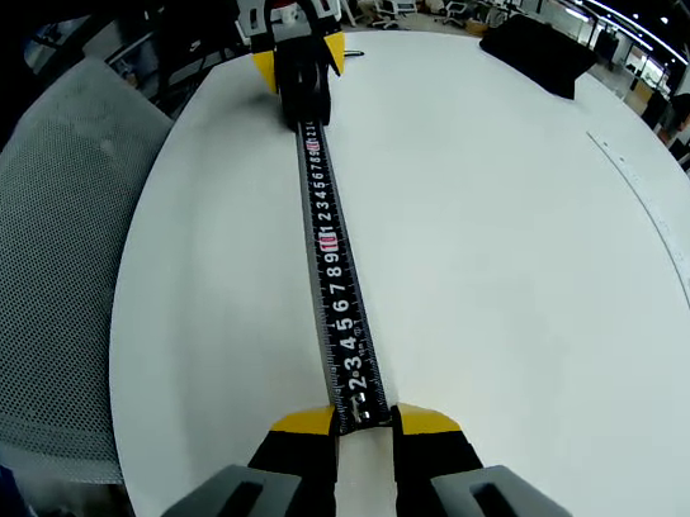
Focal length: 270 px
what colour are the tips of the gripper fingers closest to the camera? they're yellow.
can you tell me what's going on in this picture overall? a measuring tape is stretched out over a white table, with its end between the near gripper's fingers and its body by another gripper at the far side. there's a grey mesh surface on the left, a black object near the far right edge of the table, and an office-like room with chairs and ceiling lights behind.
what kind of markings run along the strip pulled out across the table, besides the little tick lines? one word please numbers
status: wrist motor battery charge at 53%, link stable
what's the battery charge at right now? the battery charge is at 53%.
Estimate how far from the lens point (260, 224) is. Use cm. 18.4 centimeters.
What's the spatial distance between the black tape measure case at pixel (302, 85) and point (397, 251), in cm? 17.0 centimeters.
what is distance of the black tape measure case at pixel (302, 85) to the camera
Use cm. 20.2 centimeters.
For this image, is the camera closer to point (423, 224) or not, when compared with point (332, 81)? Yes.
